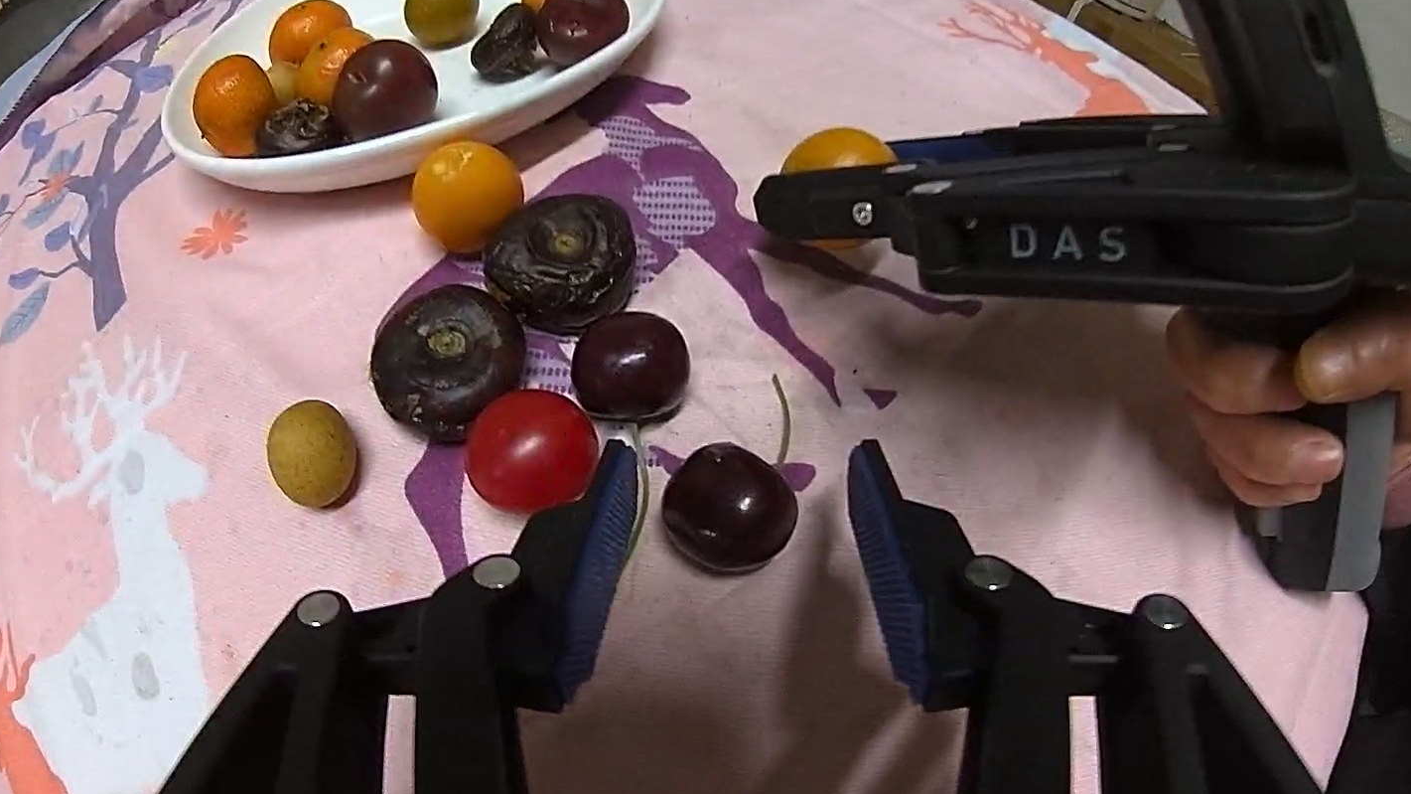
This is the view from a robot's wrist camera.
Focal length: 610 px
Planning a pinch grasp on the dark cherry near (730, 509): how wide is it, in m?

~0.029 metres.

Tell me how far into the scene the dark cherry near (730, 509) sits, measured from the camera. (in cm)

~12.3 centimetres.

